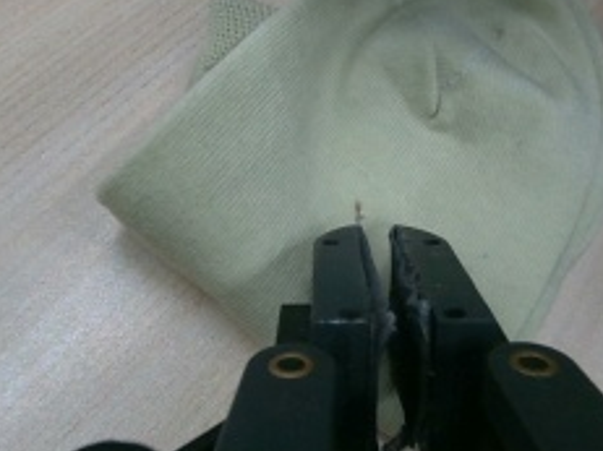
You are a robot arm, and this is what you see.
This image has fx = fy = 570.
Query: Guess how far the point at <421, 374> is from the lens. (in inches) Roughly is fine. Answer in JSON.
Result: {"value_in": 3}
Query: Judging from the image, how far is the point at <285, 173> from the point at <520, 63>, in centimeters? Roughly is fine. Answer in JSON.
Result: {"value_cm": 7}
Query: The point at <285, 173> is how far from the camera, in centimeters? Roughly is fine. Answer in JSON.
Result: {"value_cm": 10}
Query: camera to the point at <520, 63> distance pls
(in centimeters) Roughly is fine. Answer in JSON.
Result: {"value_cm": 14}
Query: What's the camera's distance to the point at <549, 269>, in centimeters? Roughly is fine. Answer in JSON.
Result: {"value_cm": 12}
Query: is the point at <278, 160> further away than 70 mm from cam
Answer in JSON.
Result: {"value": true}
